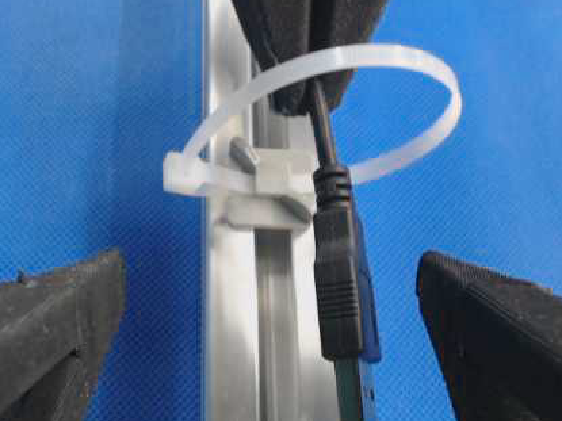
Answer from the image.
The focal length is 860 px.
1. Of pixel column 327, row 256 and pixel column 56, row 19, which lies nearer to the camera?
Pixel column 327, row 256
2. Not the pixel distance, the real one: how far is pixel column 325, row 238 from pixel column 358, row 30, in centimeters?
About 4.2 cm
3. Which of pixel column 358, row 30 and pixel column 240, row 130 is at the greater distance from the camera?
Pixel column 240, row 130
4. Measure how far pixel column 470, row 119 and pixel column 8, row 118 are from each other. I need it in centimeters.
About 12.8 cm
